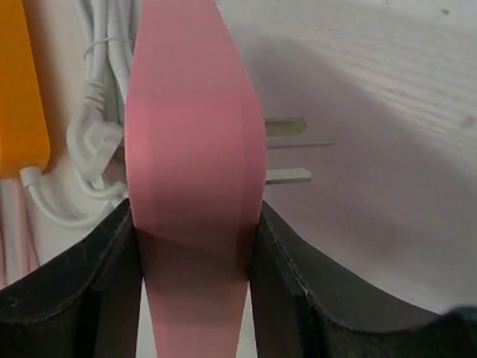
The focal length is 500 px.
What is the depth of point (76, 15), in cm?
34.4
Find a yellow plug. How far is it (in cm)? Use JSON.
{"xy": [8, 77], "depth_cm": 32.5}
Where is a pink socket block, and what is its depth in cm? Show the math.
Pixel: (196, 121)
Edge pixels: (128, 180), (264, 180)
Apparent size = 264 - 128 = 136 px
Real size ~ 3.0 cm
Distance = focal length * real size / apparent size = 500 * 3.0 / 136 = 11.0 cm
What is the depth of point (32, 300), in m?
0.074
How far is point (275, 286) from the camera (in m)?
0.090
